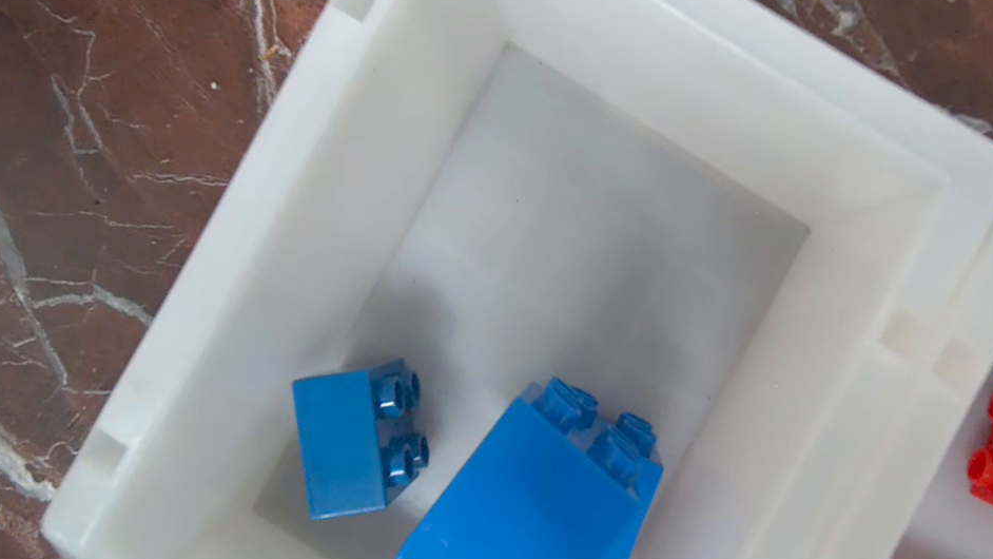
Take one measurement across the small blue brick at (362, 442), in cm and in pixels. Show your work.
True span: about 3.1 cm
Edge pixels: (352, 372), (372, 510)
Span in the image = sqrt((372 - 352)^2 + (510 - 372)^2) = 139 px
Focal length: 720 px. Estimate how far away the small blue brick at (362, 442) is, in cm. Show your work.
Depth = focal length * true span / span in the image = 720 * 3.1 / 139 = 16.1 cm
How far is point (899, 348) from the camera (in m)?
0.124
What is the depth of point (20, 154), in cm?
21.1
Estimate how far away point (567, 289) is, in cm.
20.2
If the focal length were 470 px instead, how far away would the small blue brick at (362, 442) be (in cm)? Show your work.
Depth = focal length * true span / span in the image = 470 * 3.1 / 139 = 10.5 cm
